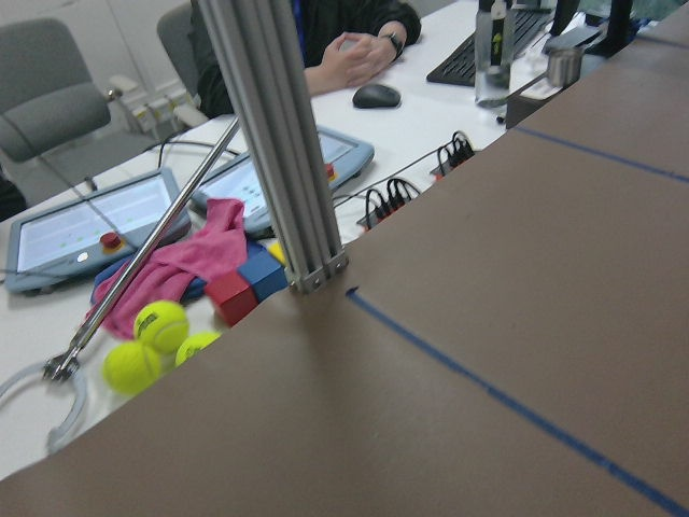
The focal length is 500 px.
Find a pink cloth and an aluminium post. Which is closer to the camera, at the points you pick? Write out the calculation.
Pink cloth: pixel (183, 264), depth ~ 71.7 cm
Aluminium post: pixel (275, 140), depth ~ 43.7 cm
Depths: 43.7 < 71.7
Closer: aluminium post
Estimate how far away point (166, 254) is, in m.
0.732
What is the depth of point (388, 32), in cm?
128.4
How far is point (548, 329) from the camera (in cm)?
46.6
